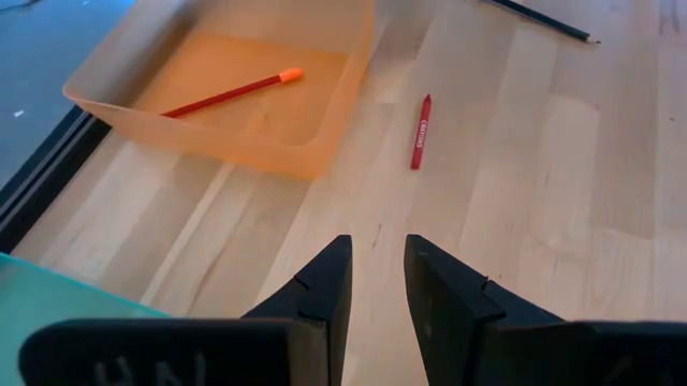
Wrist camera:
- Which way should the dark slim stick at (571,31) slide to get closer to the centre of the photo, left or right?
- left
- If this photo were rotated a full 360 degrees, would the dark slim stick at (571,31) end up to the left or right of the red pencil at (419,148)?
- right
